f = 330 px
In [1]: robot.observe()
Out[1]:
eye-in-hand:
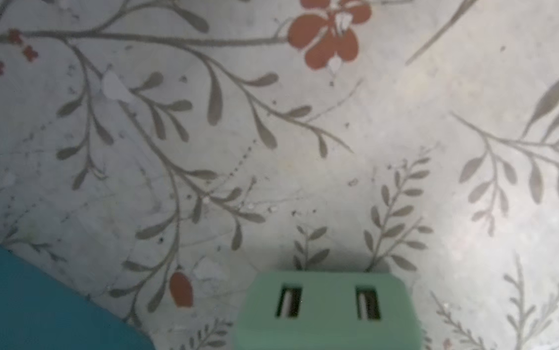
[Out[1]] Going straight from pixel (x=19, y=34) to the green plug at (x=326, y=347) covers 107 millimetres.
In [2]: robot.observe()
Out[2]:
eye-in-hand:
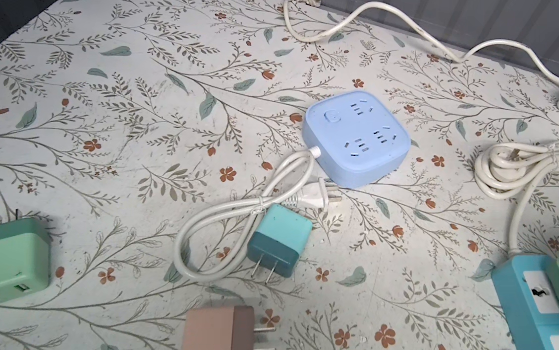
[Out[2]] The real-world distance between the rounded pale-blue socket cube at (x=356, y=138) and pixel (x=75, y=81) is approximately 305 millimetres.
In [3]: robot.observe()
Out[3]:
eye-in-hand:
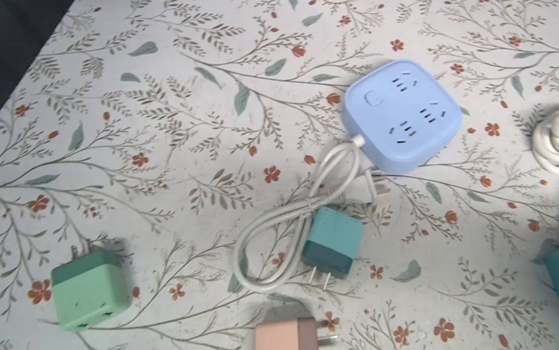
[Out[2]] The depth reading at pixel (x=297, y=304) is 270 millimetres.
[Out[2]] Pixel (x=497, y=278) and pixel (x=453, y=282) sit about 40 millimetres from each other.
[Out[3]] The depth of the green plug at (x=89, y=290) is 270 millimetres.
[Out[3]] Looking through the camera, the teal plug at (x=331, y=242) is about 268 millimetres away.
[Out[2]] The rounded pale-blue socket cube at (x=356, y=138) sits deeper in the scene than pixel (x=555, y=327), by 101 millimetres.
